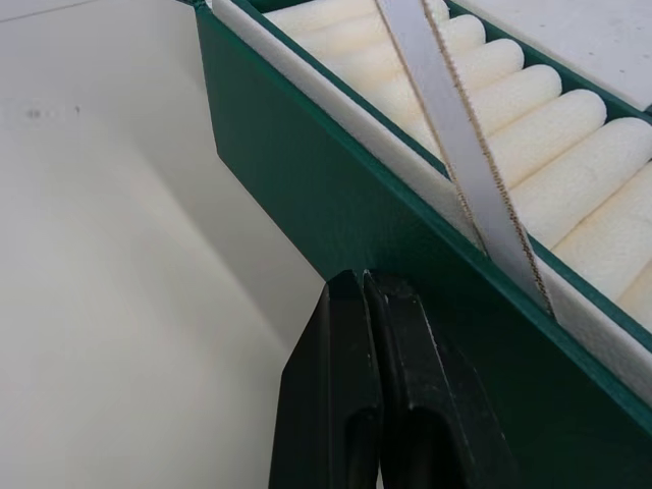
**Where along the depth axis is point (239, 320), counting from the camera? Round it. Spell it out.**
Five inches.

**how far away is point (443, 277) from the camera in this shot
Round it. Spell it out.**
Three inches.

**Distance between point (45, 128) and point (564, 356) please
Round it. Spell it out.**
Seven inches.

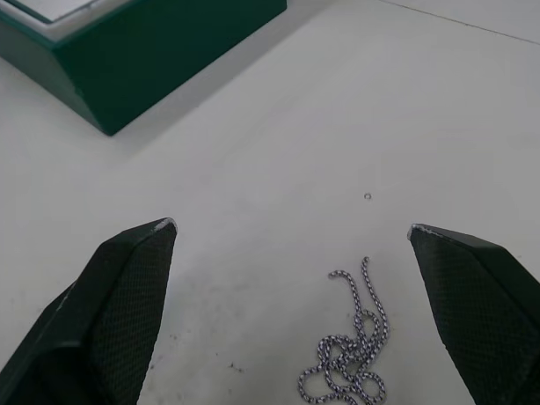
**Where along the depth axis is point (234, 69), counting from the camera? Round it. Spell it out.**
Nine inches.

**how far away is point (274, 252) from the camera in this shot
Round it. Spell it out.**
Six inches.

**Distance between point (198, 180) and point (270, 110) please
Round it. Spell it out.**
Two inches.

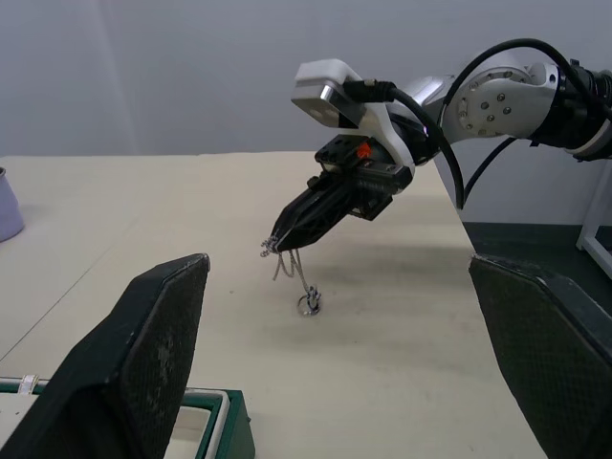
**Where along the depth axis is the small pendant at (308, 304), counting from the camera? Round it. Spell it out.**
Thirteen inches.

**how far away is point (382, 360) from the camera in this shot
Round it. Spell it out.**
Eleven inches.

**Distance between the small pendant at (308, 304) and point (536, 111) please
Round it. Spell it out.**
Nine inches.

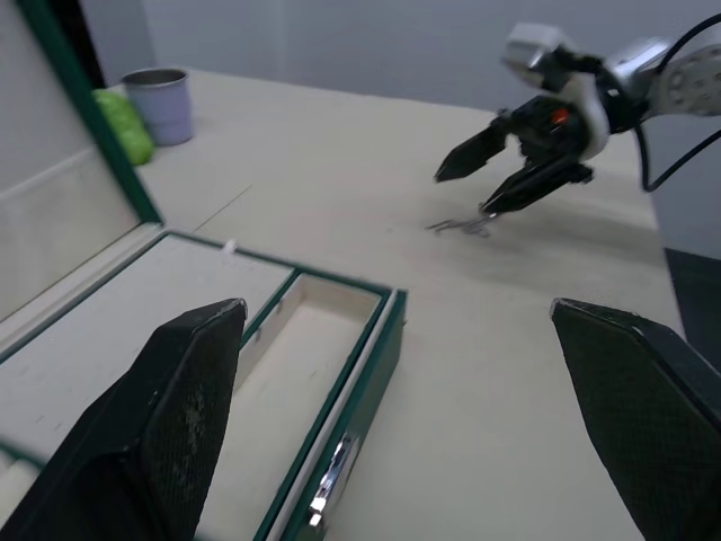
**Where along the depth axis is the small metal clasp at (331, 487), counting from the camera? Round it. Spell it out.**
Seven inches.

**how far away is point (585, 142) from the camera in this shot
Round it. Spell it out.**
Twelve inches.

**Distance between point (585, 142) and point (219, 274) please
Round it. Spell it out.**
Eleven inches.

